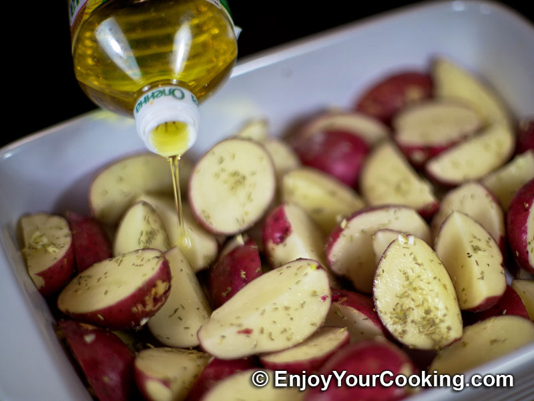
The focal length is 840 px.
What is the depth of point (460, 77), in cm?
53.3
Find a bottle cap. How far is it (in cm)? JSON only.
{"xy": [166, 112], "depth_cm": 36.7}
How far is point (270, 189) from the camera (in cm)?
44.3
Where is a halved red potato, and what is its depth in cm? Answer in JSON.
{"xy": [269, 313], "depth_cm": 37.0}
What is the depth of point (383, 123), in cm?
54.8
